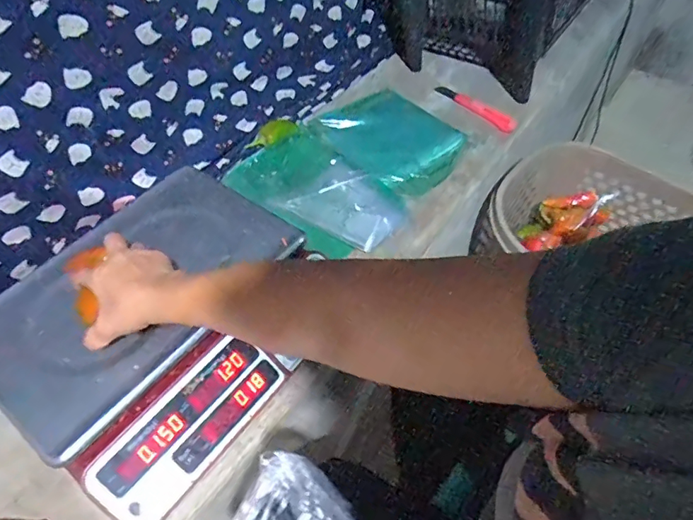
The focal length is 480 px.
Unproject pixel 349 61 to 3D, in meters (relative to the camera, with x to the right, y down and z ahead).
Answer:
(0.006, -0.403, 0.985)

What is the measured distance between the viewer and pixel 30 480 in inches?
20.77

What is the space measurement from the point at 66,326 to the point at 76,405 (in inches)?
3.92

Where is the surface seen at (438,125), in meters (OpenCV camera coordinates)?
(0.156, -0.228, 0.819)

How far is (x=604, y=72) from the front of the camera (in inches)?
51.02

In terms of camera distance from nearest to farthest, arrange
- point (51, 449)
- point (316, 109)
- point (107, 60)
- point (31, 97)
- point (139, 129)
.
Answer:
point (51, 449), point (31, 97), point (107, 60), point (139, 129), point (316, 109)

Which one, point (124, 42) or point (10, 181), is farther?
point (124, 42)

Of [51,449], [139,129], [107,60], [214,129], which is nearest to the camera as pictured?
[51,449]

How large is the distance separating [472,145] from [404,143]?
0.110 m

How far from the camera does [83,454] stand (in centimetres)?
45.9

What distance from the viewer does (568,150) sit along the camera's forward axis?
86.0 centimetres

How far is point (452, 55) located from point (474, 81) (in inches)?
3.15

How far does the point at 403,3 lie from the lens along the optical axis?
1020mm

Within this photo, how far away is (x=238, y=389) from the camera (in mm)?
532

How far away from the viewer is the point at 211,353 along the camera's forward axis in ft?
1.702

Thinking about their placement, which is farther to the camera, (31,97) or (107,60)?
(107,60)

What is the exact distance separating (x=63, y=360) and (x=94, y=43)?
0.396 meters

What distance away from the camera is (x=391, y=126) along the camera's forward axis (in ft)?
2.699

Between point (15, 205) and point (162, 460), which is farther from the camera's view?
point (15, 205)

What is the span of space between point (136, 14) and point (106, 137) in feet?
0.546

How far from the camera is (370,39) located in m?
0.992

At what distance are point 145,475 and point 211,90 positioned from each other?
23.20 inches

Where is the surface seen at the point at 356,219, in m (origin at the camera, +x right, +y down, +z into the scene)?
(0.014, -0.061, 0.726)
